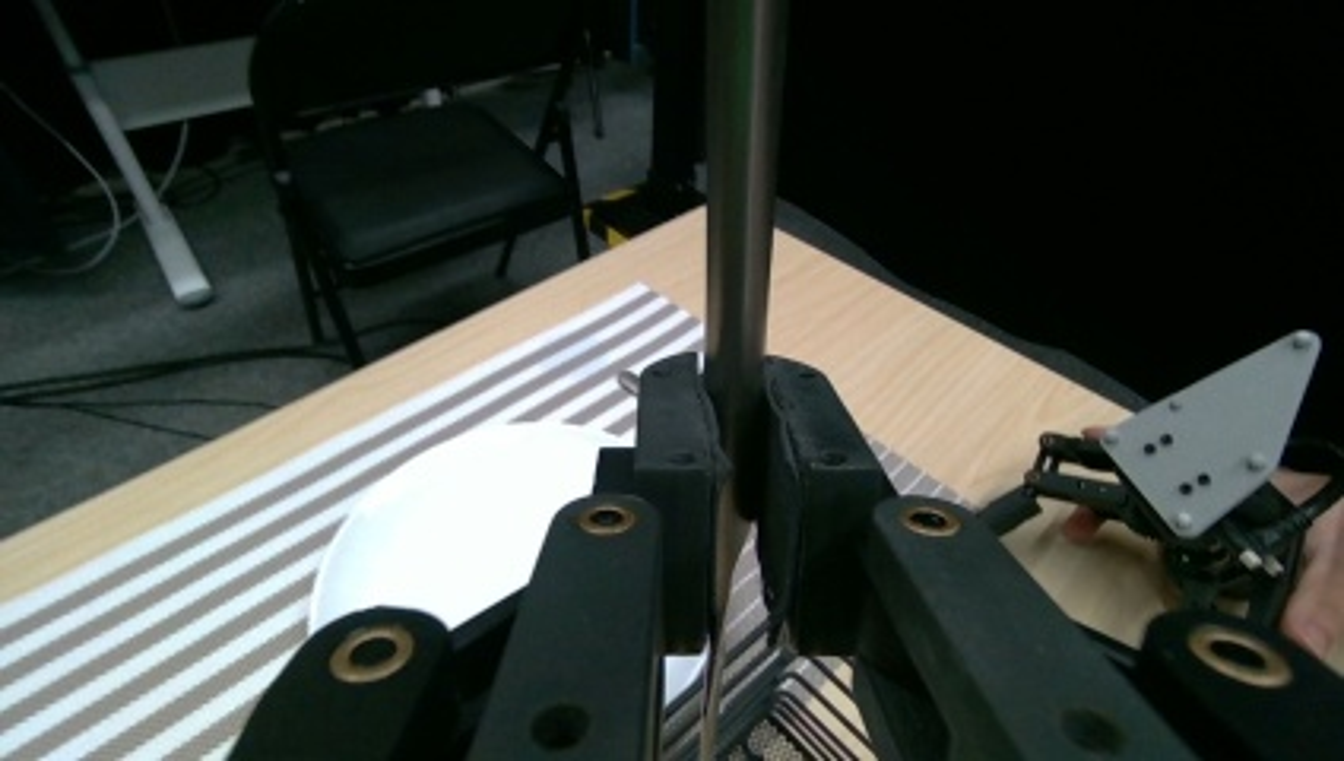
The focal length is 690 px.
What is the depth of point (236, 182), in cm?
187.1
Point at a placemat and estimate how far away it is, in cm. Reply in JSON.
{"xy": [147, 648], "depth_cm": 32.4}
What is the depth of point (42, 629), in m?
0.33
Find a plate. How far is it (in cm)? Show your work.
Location: (442, 534)
Edges: (309, 617), (611, 436)
Apparent span = √((611 - 309)² + (617 - 436)²) = 352 px
Physical span ≈ 17.8 cm
Distance = focal length × physical span / apparent span = 690 × 17.8 / 352 = 34.9 cm
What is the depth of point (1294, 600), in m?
0.28
